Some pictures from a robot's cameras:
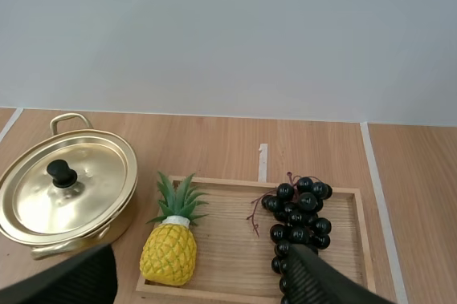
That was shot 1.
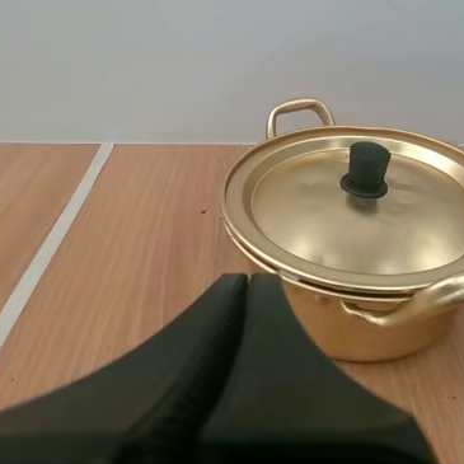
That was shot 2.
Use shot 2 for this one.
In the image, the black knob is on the right.
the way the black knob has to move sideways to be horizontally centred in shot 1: right.
